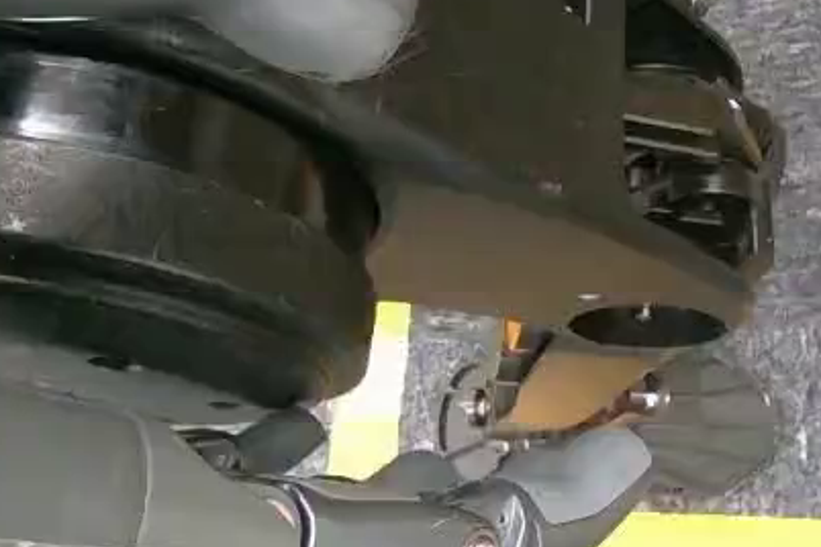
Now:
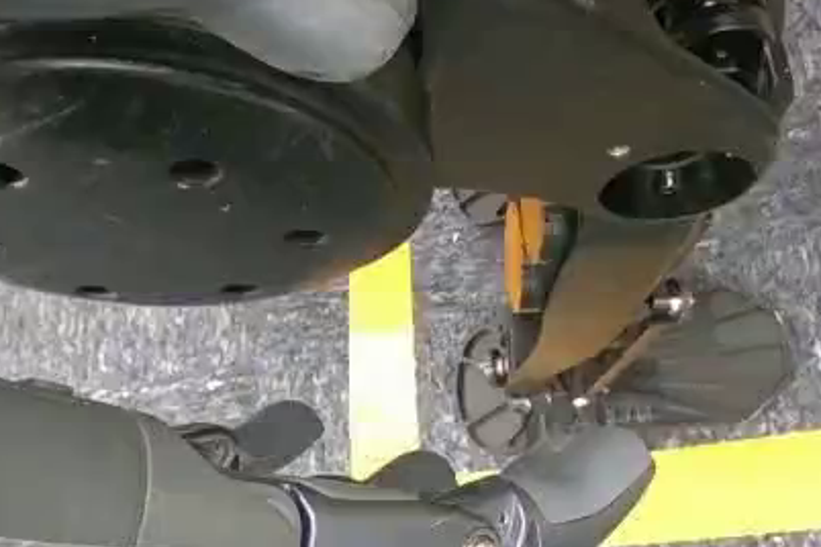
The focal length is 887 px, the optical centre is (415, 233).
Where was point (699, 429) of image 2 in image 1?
[672, 497]
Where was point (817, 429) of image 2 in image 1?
[788, 518]
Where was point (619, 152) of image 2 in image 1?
[588, 297]
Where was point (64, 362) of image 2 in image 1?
hidden
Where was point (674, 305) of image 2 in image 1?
[650, 400]
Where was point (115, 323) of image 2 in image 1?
hidden
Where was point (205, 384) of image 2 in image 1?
hidden
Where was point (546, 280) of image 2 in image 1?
[523, 365]
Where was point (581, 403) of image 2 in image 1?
hidden
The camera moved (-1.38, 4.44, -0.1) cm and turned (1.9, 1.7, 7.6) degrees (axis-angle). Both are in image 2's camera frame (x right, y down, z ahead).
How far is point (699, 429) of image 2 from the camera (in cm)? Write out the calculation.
In image 1: (672, 497)
Lens distortion: small
Without the rotation = (672, 497) rotated by (-1.9, -1.7, -7.6) degrees = (681, 492)
Shift in y = 492 - 429 = 63 px
Pixels from centre = 492 - 233 = 259 px
Depth = (focal length * move down - pixels from centre * move ahead) / shift = (887 * 4.44 - 259 * (-0.1)) / 63 = (3938.28 - (-25.9)) / 63 = 3964.18 / 63 = 62.9 cm
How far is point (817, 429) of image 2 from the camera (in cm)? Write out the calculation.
In image 1: (788, 518)
Lens distortion: small
Without the rotation = (788, 518) rotated by (-1.9, -1.7, -7.6) degrees = (797, 497)
Shift in y = 497 - 429 = 68 px
Pixels from centre = 497 - 233 = 264 px
Depth = (focal length * move down - pixels from centre * move ahead) / shift = (887 * 4.44 - 264 * (-0.1)) / 68 = (3938.28 - (-26.4)) / 68 = 3964.68 / 68 = 58.3 cm
